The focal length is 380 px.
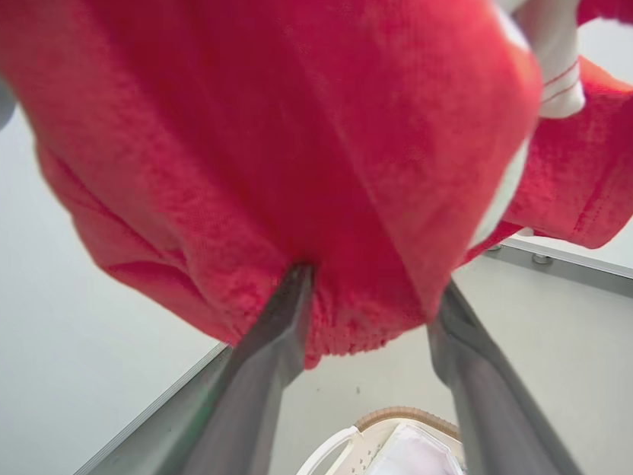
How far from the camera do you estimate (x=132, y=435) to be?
24.83 inches

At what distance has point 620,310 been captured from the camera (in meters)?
0.575

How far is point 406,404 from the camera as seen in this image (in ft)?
1.818

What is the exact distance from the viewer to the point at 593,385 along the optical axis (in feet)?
1.621

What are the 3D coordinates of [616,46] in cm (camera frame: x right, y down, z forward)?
(36.0, -23.1, 40.8)

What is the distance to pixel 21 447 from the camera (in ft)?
1.575

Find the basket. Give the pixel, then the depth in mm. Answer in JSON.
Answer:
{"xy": [331, 456], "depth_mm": 389}

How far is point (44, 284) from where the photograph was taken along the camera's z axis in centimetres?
45.1

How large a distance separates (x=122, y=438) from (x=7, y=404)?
0.176 metres

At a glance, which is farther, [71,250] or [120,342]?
[120,342]

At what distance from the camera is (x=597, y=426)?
45.3cm

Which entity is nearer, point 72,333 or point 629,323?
point 72,333

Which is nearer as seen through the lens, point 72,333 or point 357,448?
point 357,448

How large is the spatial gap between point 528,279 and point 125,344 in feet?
2.256

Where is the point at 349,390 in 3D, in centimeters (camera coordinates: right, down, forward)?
(5.5, 24.9, 60.2)

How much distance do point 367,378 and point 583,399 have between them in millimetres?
318

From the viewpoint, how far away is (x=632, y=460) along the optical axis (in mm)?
411

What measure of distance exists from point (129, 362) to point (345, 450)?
335 millimetres
